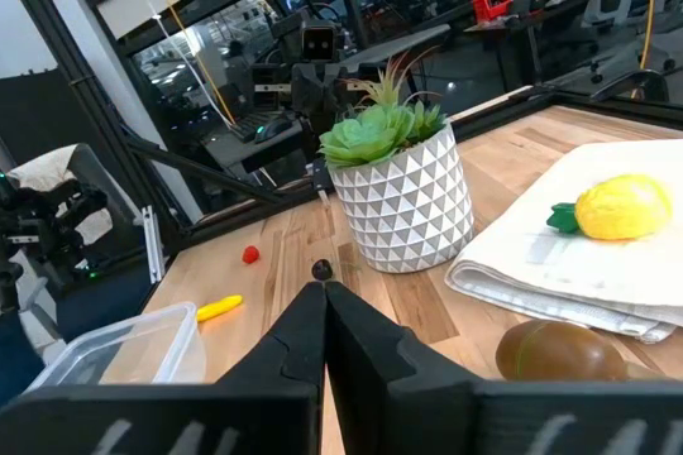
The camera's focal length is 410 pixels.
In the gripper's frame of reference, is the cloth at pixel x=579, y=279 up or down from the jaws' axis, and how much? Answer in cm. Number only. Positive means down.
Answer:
8.5
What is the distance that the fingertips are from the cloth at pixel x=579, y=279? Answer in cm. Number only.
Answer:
27.6
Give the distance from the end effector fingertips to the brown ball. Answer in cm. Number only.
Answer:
18.5
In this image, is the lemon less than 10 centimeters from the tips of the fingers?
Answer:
nope
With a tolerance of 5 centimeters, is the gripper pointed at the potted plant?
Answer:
nope
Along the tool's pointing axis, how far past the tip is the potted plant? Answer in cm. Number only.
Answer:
28.4
